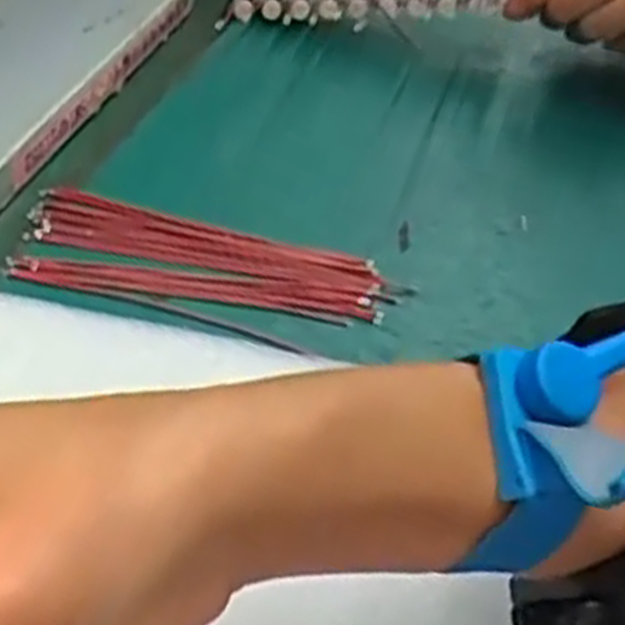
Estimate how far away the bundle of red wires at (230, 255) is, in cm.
42.5
